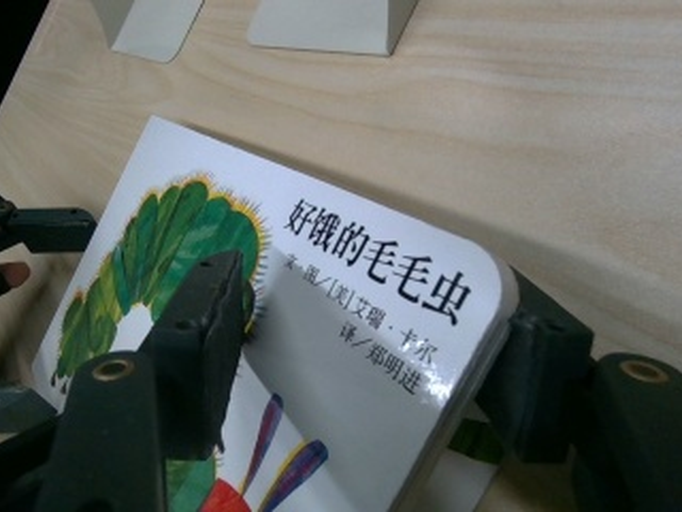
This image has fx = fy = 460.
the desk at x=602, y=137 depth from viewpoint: 0.110 m
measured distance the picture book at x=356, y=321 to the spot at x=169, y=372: 0.034 m
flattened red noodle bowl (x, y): not in the image
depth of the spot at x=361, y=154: 0.148 m
